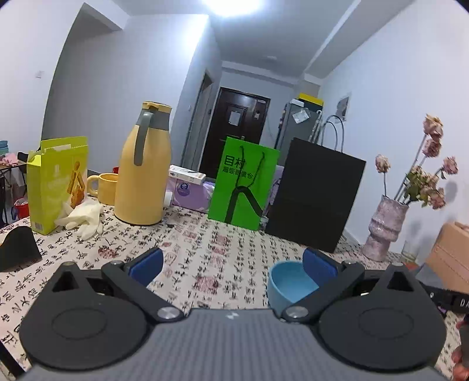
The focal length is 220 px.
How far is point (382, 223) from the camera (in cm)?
66.8
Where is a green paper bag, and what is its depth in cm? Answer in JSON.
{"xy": [243, 183], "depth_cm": 69.5}
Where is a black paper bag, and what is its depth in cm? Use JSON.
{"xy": [315, 195], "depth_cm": 66.4}
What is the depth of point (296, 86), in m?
4.164
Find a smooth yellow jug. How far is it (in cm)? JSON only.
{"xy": [144, 168], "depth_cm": 49.6}
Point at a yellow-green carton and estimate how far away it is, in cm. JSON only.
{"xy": [56, 183], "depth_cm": 36.1}
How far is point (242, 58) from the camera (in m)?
3.952
